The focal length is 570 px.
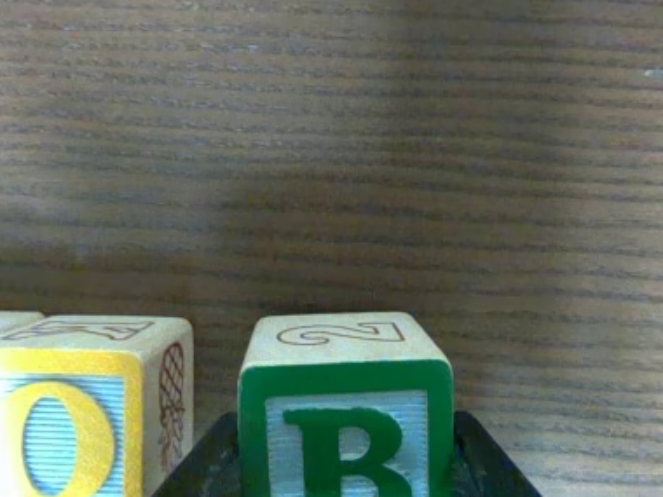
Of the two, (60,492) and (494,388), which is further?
(494,388)

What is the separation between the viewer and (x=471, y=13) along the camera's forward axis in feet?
0.359

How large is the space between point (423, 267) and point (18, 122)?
0.278 ft

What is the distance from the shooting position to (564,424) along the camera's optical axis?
11.3 centimetres

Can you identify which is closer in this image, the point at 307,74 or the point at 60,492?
the point at 60,492

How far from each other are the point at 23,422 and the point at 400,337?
0.190 ft

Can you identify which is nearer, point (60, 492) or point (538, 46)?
point (60, 492)

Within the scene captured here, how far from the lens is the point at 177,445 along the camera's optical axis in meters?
0.102

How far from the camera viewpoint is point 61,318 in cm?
11.1

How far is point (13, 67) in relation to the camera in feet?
0.364

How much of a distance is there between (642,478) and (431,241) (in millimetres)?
65

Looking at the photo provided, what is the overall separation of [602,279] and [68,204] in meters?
0.107

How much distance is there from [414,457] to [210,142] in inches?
2.73

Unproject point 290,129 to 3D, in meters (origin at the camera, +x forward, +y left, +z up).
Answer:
(0.111, 0.008, 0.023)

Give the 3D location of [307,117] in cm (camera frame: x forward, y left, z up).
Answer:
(11.1, 0.5, 2.6)

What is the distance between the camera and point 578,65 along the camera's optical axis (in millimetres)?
110

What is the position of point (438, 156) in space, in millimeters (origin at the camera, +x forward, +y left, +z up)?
(111, -21, 18)

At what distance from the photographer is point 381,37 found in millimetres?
110

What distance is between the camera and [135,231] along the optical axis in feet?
0.369

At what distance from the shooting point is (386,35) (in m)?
0.110
